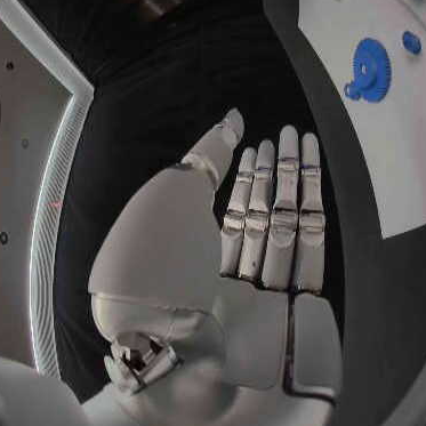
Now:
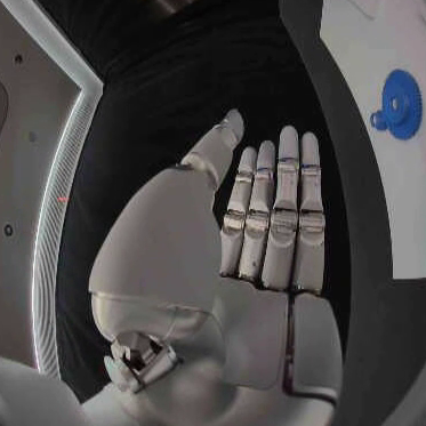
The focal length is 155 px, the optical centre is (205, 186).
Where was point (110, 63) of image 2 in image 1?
[100, 66]
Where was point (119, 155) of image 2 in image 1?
[112, 157]
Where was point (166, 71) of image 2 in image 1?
[156, 72]
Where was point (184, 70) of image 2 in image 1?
[173, 70]
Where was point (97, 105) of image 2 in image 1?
[88, 109]
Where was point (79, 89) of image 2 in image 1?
[70, 94]
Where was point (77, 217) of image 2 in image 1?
[72, 222]
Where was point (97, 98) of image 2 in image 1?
[88, 102]
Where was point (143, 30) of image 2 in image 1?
[132, 32]
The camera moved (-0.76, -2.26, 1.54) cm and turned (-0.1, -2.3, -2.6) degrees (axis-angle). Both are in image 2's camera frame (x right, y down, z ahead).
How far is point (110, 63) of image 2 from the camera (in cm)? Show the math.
Same point in image 1: (100, 66)
Lens distortion: too large to triangulate
Estimated depth: about 123.0 cm
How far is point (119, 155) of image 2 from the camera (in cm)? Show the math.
Same point in image 1: (112, 157)
Lens distortion: too large to triangulate
Estimated depth: about 96.1 cm
